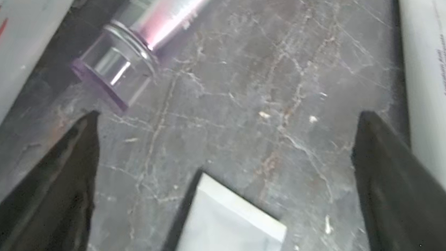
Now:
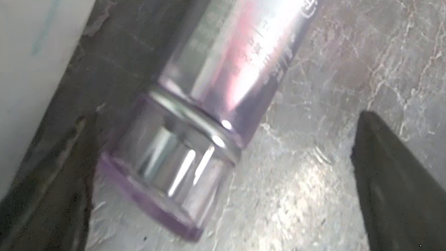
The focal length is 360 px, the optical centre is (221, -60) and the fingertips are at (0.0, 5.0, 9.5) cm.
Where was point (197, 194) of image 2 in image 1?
[129, 86]
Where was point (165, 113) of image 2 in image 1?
[113, 36]
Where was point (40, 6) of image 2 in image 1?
out of view
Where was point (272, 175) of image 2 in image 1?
[195, 108]
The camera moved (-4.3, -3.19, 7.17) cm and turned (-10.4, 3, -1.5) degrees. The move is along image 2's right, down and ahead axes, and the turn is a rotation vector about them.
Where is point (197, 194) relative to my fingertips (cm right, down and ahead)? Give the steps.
Match in image 1: (129, 86)
Lens distortion: small
Corrected for the turn = (129, 86) rotated by (10.4, -3, 1.5) degrees = (111, 13)
Parallax in y = 13 − 194 = -181 px
Pixels from centre = 13 − (-60) = 73 px
Depth = (focal length × move down − pixels from centre × move ahead) ÷ parallax = (360 × (-3.19) − 73 × 7.17) ÷ (-181) = (-1148.4 − 523.41) ÷ (-181) = -1671.81 ÷ (-181) = 9.2 cm
Right of the camera ≈ -0.6 cm
Down from the camera ≈ 6.1 cm
Offset = (right, down, depth) − fingertips = (-0.6, 6.1, 9.2) − (0.0, 5.0, 9.5) = (-0.6, 1.1, -0.3) cm
Between the fingers? yes
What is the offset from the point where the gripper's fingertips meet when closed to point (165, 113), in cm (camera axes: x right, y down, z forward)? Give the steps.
Match in image 1: (113, 36)
Lens distortion: small
Corrected for the turn = (113, 36) rotated by (10.4, -3, 1.5) degrees = (94, -33)
Parallax in y = -33 − 113 = -146 px
Pixels from centre = -33 − (-60) = 27 px
Depth = (focal length × move down − pixels from centre × move ahead) ÷ parallax = (360 × (-3.19) − 27 × 7.17) ÷ (-146) = (-1148.4 − 193.59) ÷ (-146) = -1341.99 ÷ (-146) = 9.2 cm
Right of the camera ≈ -1.4 cm
Down from the camera ≈ 4.1 cm
Offset = (right, down, depth) − fingertips = (-1.4, 4.1, 9.2) − (0.0, 5.0, 9.5) = (-1.4, -0.9, -0.3) cm
Between the fingers? yes
